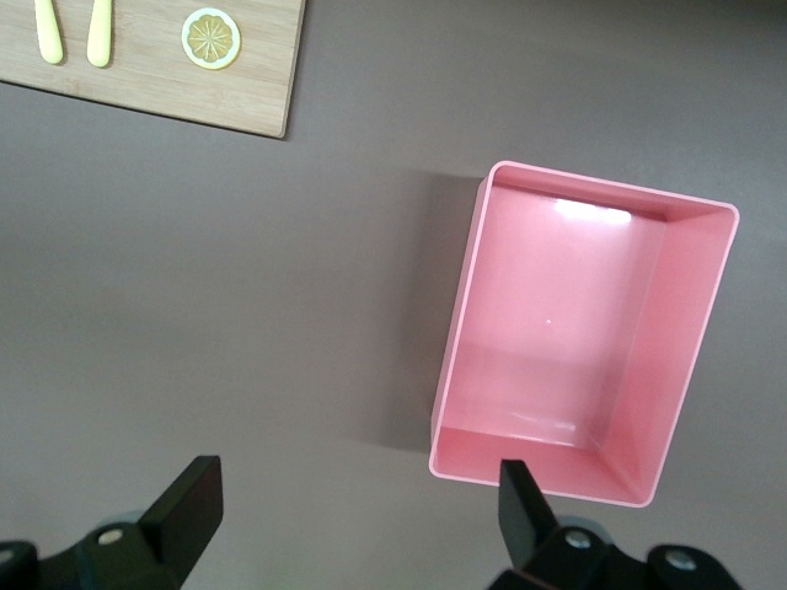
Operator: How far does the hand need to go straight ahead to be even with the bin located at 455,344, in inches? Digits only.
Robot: 11.8
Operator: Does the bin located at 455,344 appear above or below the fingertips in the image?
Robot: above
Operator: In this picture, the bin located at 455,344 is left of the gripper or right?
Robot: right
